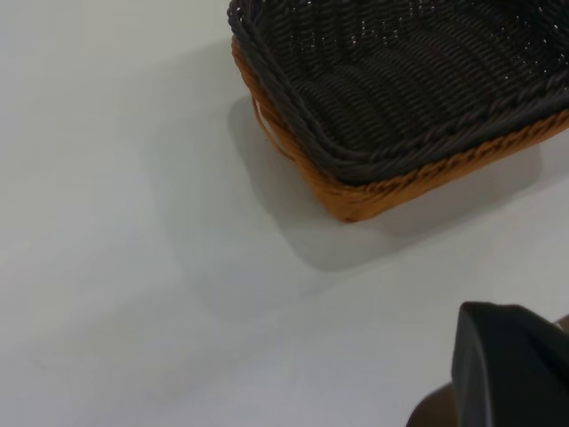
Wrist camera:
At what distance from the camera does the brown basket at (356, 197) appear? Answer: 388 millimeters.
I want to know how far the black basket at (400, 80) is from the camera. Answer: About 498 millimeters.
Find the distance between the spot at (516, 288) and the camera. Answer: 433 millimeters.
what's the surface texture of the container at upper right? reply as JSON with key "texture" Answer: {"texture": "woven"}
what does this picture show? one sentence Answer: A close view of a black and orange-brown woven basket on a pale surface, with a dark gripper part in the bottom right corner.
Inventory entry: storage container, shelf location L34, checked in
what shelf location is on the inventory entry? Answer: L34
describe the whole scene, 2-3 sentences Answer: A woven basket, black inside and at the rim with orange-brown on its lower outside, sits on a plain whitish surface and is cut off by the top and right of the frame. A dark gripper part shows at the bottom right, with something brown partly visible beside it. The left side of the surface is bare.
